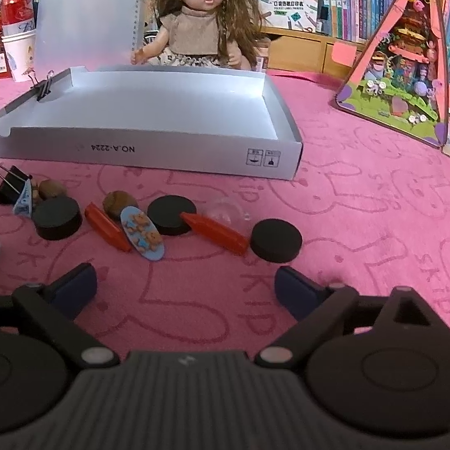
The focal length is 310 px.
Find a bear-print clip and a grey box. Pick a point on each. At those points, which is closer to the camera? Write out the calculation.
Bear-print clip: at (140, 229), depth ≈ 18.2 cm
Grey box: at (229, 122), depth ≈ 33.3 cm
Comparison: 18.2 < 33.3
Answer: bear-print clip
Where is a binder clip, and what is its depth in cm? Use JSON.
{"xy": [12, 185], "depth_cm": 21.1}
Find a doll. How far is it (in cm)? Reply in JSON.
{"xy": [206, 9], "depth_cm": 42.4}
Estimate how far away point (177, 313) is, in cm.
14.9
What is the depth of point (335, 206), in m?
0.221
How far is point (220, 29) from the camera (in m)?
0.445
